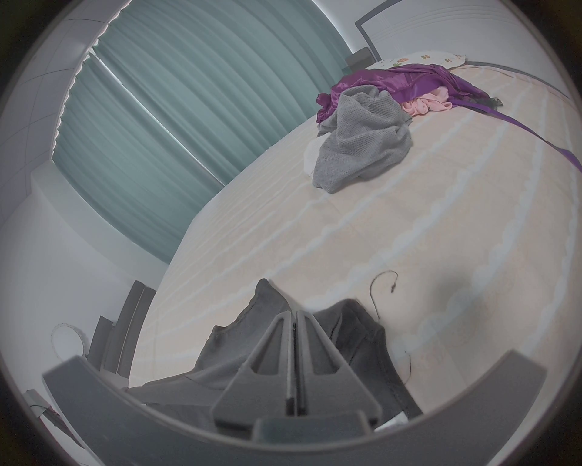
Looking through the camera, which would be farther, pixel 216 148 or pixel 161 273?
pixel 161 273

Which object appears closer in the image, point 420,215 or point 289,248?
point 420,215

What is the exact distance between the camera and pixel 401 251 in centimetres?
13.1

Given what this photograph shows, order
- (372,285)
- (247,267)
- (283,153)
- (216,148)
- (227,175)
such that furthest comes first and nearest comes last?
(227,175) → (216,148) → (283,153) → (247,267) → (372,285)

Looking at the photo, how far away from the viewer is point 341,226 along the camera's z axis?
0.200 meters

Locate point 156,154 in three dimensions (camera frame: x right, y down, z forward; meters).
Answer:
(-1.311, -0.764, 1.147)

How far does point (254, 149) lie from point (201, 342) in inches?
53.17

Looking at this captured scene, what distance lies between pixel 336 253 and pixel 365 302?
0.067 meters

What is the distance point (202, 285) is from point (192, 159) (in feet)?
4.677

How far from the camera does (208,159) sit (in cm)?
122.5

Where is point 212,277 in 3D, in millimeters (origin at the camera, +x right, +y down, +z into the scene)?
(-183, 104, 336)

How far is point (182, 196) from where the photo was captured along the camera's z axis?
4.805ft

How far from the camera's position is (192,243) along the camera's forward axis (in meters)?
0.661

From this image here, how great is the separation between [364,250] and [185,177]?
5.713ft

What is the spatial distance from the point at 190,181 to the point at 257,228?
149.0cm

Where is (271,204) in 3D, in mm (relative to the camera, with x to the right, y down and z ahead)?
(-47, -69, 377)

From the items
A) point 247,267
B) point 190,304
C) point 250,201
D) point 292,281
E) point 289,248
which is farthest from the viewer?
point 250,201

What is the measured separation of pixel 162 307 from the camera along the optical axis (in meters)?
0.450

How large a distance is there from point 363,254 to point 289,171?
1.168 feet

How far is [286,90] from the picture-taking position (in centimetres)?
97.5

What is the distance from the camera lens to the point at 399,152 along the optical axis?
187 mm

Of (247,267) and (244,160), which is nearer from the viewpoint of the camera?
(247,267)

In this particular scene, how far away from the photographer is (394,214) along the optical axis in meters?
0.159
